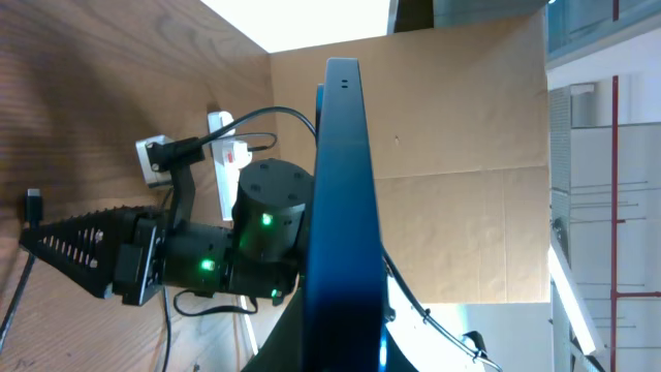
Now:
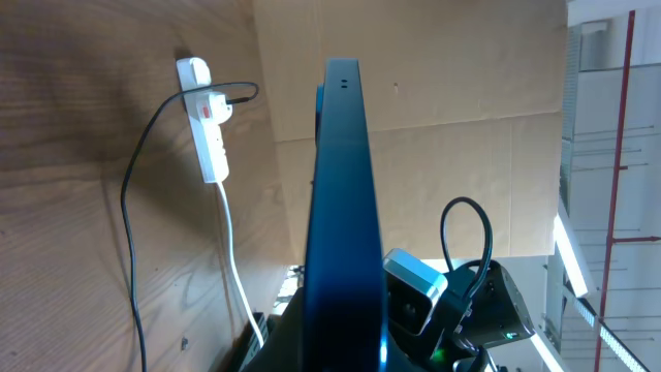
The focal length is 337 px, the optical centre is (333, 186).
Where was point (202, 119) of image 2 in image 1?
[226, 163]
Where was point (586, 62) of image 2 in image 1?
[577, 120]
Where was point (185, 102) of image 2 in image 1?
[212, 149]
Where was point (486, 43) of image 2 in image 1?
[477, 104]
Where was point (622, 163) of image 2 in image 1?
[619, 217]
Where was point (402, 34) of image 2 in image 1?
[402, 94]
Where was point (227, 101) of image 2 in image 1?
[248, 149]
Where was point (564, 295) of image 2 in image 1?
[572, 352]
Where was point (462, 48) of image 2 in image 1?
[455, 107]
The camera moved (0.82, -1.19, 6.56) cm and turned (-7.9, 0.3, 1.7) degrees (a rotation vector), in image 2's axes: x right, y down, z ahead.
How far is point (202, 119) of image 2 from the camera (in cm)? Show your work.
Match in image 1: (226, 163)
Lens distortion: small
Without the rotation = (226, 163) rotated by (7.9, -0.3, -1.7) degrees = (221, 119)
Parallax in x = 221 - 202 = 19 px
Pixels from centre = 221 - 333 = -112 px
Depth = (focal length × move right - pixels from centre × move ahead) / parallax = (337 × 0.82 - (-112) × 6.56) / 19 = (276.34 - (-734.72)) / 19 = 1011.06 / 19 = 53.2 cm
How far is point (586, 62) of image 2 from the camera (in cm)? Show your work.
Match in image 1: (577, 120)
Lens distortion: small
Without the rotation = (577, 120) rotated by (7.9, -0.3, -1.7) degrees = (581, 63)
Parallax in x = 581 - 586 = -5 px, too small to triangulate
Estimated depth ≈ 262.2 cm
